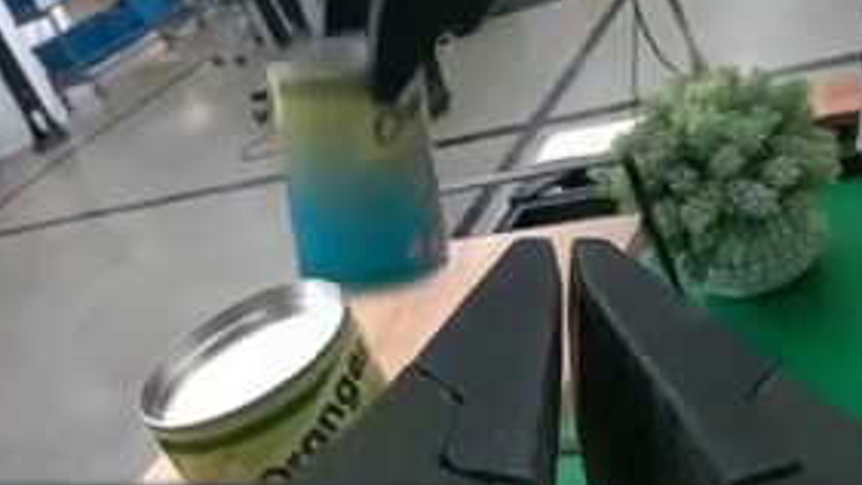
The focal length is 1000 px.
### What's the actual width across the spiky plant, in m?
0.108

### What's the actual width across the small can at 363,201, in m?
0.060

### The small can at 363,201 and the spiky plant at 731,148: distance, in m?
0.259

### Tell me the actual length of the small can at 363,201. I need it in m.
0.108

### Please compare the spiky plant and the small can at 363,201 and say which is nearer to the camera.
small can

